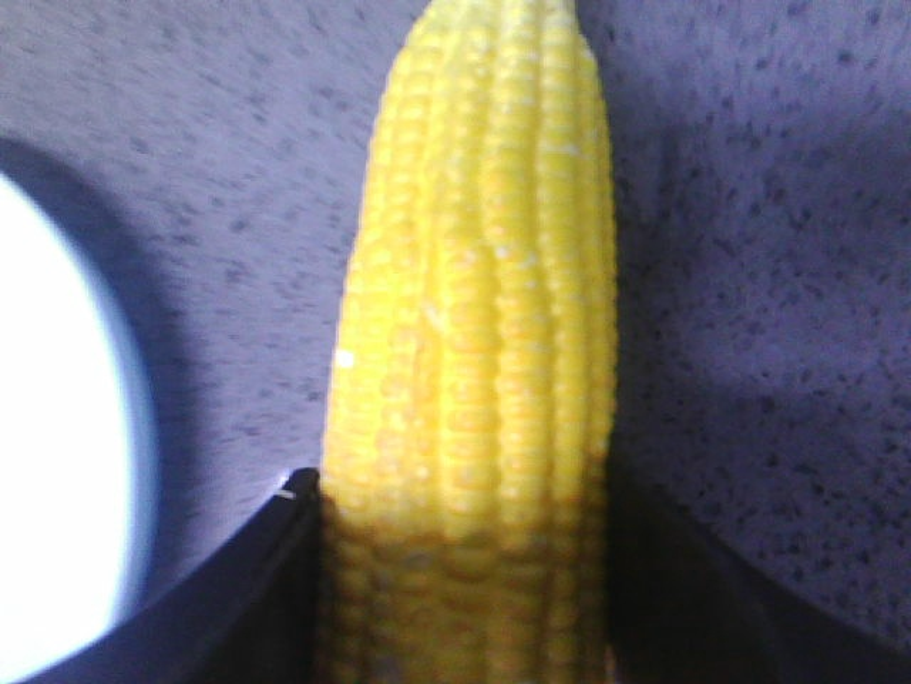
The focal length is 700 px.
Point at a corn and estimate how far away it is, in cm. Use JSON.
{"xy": [470, 416], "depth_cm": 9.4}
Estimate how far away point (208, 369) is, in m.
0.179
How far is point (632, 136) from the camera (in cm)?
15.6
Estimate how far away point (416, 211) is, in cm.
10.5
